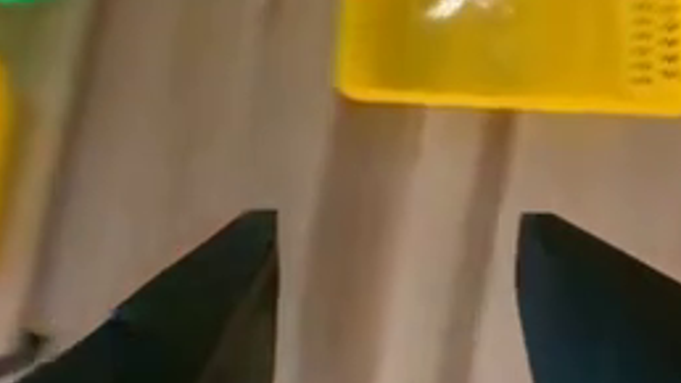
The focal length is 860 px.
Compare the spot at pixel (x=415, y=299) with the spot at pixel (x=653, y=313): which one is closer to the camera?
=> spot at pixel (x=653, y=313)
How far is the spot at pixel (x=307, y=106) located from the spot at pixel (x=25, y=186)? (in mm)
=> 145
Based on this photo, what's the distance between the spot at pixel (x=328, y=85) and the spot at pixel (x=653, y=313)? (in mm)
=> 352
How far is the spot at pixel (x=307, y=106) from me, looking through this camera? (in mm)
=> 423
The spot at pixel (x=120, y=276) and the spot at pixel (x=35, y=17): distance? (in mm)
=> 136
Depth of the spot at pixel (x=120, y=276) from the viewer? (in mm)
=> 423
What's the range from the camera to the spot at pixel (x=328, y=85)? (in mm)
=> 423
From where this photo was taken, how far away is the spot at pixel (x=35, y=17)? (in mm)
=> 423
